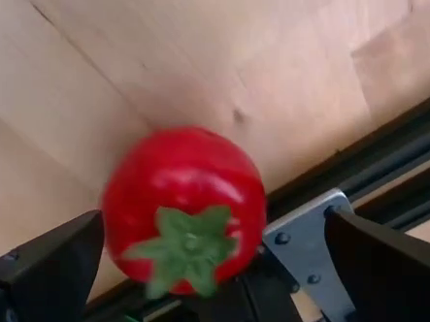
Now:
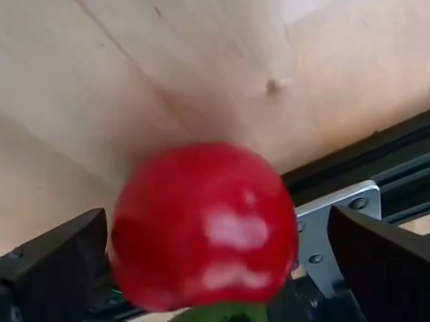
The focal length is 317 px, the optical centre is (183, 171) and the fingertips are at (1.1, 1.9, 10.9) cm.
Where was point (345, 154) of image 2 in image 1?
[316, 171]
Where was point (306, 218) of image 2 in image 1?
[288, 229]
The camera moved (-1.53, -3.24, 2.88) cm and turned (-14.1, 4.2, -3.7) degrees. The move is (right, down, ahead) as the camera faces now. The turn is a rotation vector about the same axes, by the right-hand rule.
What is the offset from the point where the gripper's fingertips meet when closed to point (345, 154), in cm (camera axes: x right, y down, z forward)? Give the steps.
In image 1: (316, 171)
Lens distortion: small
Without the rotation = (316, 171) rotated by (14.1, -4.2, 3.7) degrees = (295, 101)
Disparity in y = 101 - 154 = -53 px
Pixels from centre = 101 - 171 = -70 px
Depth = (focal length * move down - pixels from centre * move ahead) / disparity = (317 * (-3.24) - (-70) * 2.88) / (-53) = (-1027.08 - (-201.6)) / (-53) = -825.48 / (-53) = 15.6 cm
Right of the camera = (x - centre x) * depth / focal length = (345 - 183) * 15.6 / 317 = 8.0 cm
Down from the camera = (y - centre y) * depth / focal length = (154 - 171) * 15.6 / 317 = -0.8 cm
Offset = (right, down, depth) - fingertips = (8.0, -0.8, 15.6) - (1.1, 1.9, 10.9) = (6.9, -2.7, 4.7) cm
Between the fingers? no
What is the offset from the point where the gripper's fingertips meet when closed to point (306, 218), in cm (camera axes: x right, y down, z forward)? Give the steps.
In image 1: (288, 229)
Lens distortion: small
Without the rotation = (288, 229) rotated by (14.1, -4.2, 3.7) degrees = (260, 156)
Disparity in y = 156 - 218 = -62 px
Pixels from centre = 156 - 171 = -15 px
Depth = (focal length * move down - pixels from centre * move ahead) / disparity = (317 * (-3.24) - (-15) * 2.88) / (-62) = (-1027.08 - (-43.2)) / (-62) = -983.88 / (-62) = 15.9 cm
Right of the camera = (x - centre x) * depth / focal length = (306 - 183) * 15.9 / 317 = 6.2 cm
Down from the camera = (y - centre y) * depth / focal length = (218 - 171) * 15.9 / 317 = 2.4 cm
Offset = (right, down, depth) - fingertips = (6.2, 2.4, 15.9) - (1.1, 1.9, 10.9) = (5.1, 0.5, 5.0) cm
Between the fingers? no
